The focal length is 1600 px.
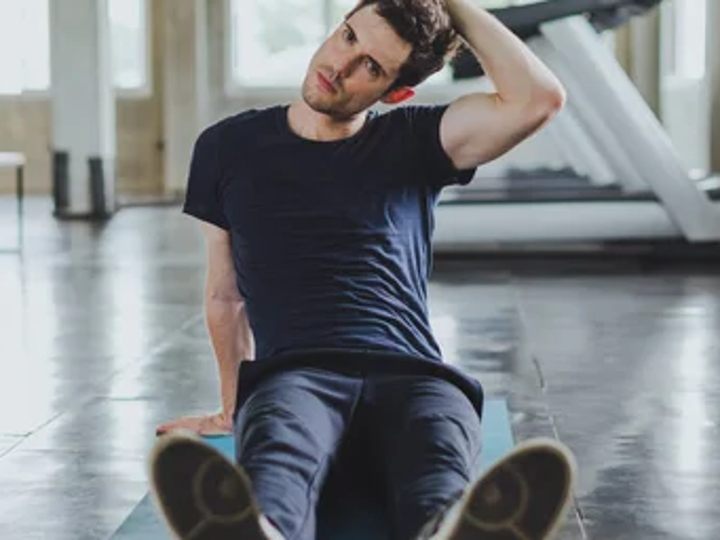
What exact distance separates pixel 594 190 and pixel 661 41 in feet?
26.5

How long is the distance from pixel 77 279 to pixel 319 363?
528 centimetres

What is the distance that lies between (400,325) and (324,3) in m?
15.0

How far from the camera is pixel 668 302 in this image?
6.82 m

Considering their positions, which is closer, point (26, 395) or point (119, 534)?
point (119, 534)

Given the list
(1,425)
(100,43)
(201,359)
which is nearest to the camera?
(1,425)

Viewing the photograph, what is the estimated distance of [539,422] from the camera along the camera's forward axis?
13.3 ft

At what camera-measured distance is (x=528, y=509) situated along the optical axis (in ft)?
7.00

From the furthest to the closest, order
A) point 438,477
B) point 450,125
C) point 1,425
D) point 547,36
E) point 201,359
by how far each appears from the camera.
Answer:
point 547,36 > point 201,359 > point 1,425 > point 450,125 > point 438,477

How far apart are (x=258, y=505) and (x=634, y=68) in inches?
606

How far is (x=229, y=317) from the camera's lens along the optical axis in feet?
10.4

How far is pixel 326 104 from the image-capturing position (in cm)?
282

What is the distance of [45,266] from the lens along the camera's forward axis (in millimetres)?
8645

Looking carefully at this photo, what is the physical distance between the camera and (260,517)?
2.13m

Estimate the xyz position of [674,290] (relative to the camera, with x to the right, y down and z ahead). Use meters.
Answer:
(1.44, 0.09, 7.33)

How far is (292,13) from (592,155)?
7260 mm

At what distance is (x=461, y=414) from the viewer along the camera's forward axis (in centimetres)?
269

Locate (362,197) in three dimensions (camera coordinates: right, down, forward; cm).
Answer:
(0, -13, 291)

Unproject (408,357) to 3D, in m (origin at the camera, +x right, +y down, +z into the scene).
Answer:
(0.09, 0.15, 2.82)

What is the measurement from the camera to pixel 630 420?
4074 mm

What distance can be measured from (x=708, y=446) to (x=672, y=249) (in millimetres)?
4929

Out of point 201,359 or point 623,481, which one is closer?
point 623,481

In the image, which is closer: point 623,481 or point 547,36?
point 623,481
